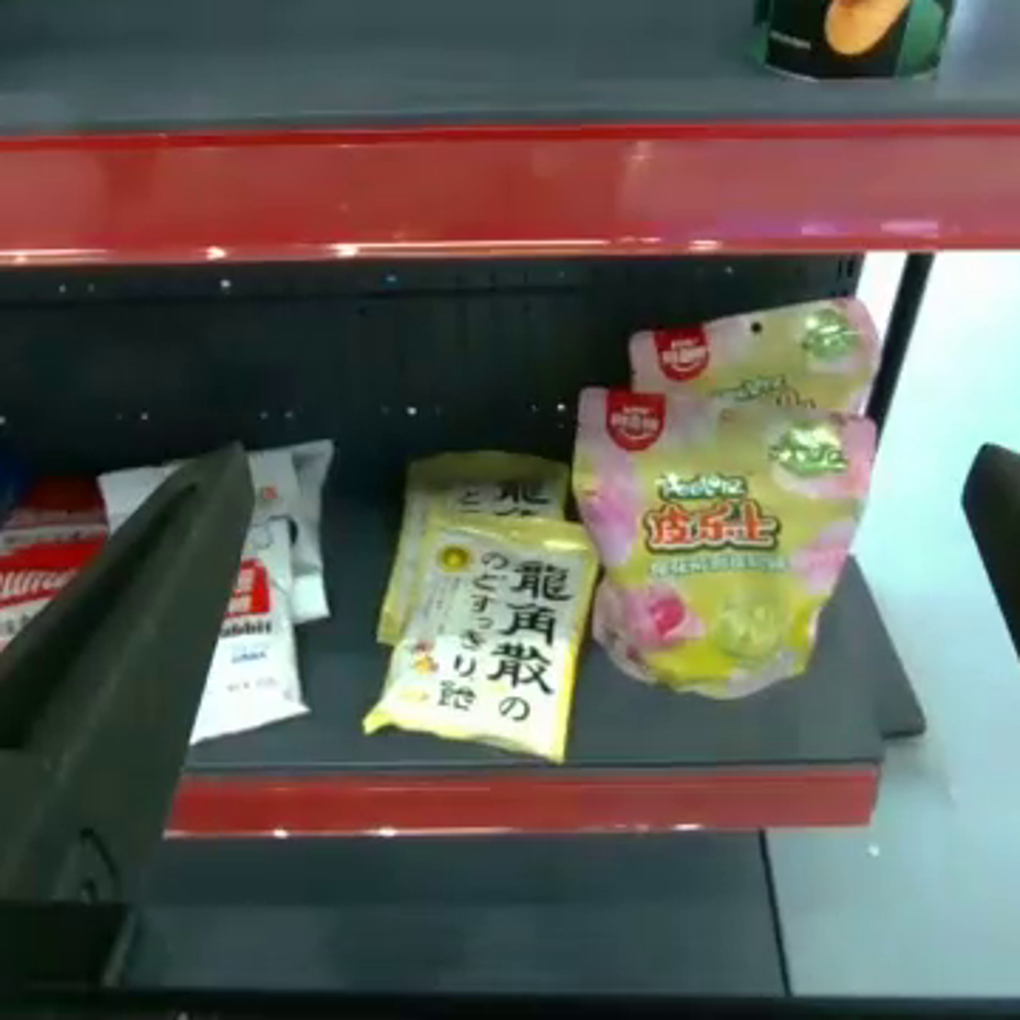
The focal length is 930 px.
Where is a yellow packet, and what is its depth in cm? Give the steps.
Pixel: (494, 638)
Edge pixels: (408, 616), (579, 647)
Size in the image = √((579 − 408)² + (647 − 616)²) = 174 px
True size ≈ 12.0 cm
Depth = focal length × true size ÷ size in the image = 930 × 12.0 ÷ 174 = 64.1 cm
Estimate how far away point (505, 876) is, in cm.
95.3
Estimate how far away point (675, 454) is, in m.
0.555
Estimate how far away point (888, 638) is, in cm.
121.5
